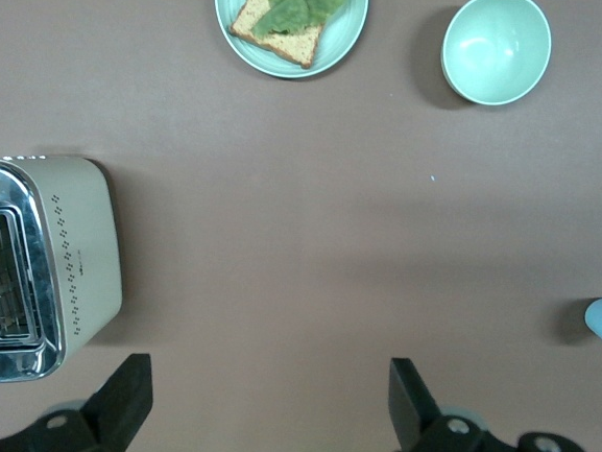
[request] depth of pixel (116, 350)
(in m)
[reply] 0.635 metres.
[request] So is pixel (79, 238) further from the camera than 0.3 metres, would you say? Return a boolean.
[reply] true
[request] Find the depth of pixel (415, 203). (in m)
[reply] Maybe 0.594 metres.
